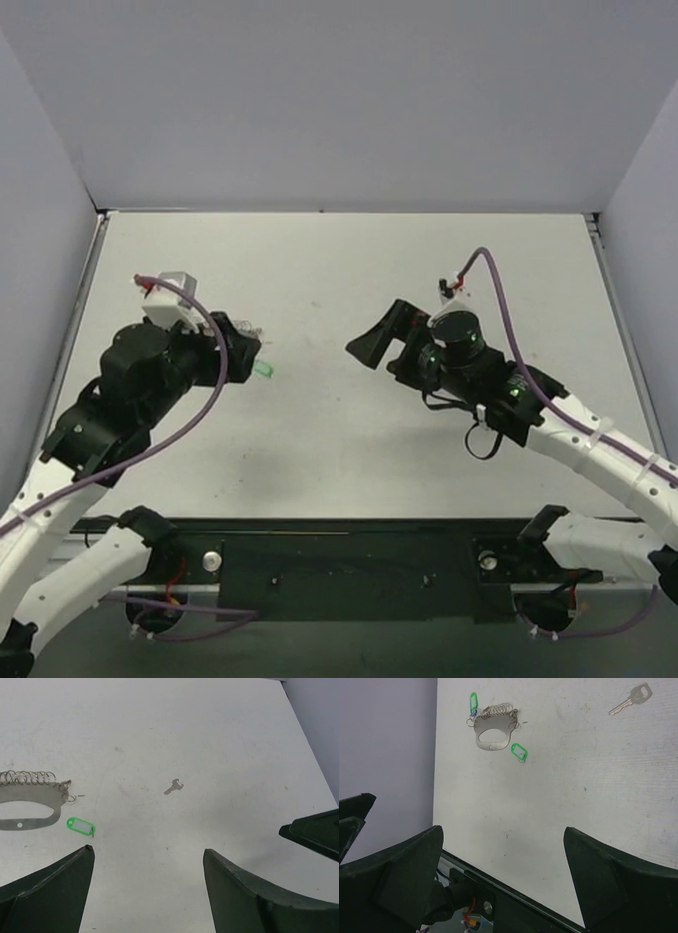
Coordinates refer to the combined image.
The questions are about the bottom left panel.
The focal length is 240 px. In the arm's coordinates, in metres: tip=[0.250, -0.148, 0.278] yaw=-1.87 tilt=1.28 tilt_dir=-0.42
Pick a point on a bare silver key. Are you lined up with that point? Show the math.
Bare silver key: at (173, 787)
Going straight down, the gripper lands at: (92, 891)
Gap right in the picture ≈ 0.144 m
Gap up in the picture ≈ 0.220 m
Picture right, in the arm's axes = (cos(yaw), sin(yaw)) = (cos(-1.87), sin(-1.87)) = (-0.295, -0.956)
Picture up, in the arm's axes = (-sin(yaw), cos(yaw)) = (0.956, -0.295)
Move = gap right × picture right + gap up × picture up = 0.144 × (-0.295, -0.956) + 0.220 × (0.956, -0.295) = (0.168, -0.203) m
New position = tip + move = (0.250, -0.148) + (0.168, -0.203) = (0.418, -0.351) m
Length of the move = √(0.168² + (-0.203)²) = 0.264 m
Lined up (within 0.02 m)? 0.264 ≥ 0.02, so no
